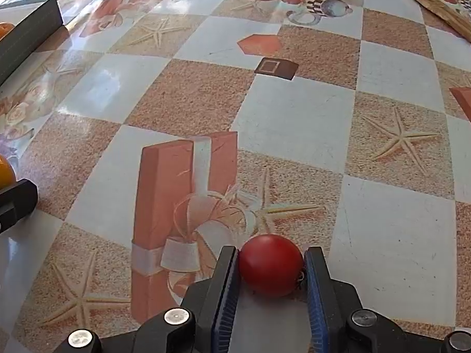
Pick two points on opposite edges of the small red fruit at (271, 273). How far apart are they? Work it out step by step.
Physical size ≈ 2.5 cm
Opposite edges: (271, 233), (271, 299)
Apparent size = 299 - 233 = 66 px
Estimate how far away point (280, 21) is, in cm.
23.8
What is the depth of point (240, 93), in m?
0.186
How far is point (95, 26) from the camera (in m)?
0.241
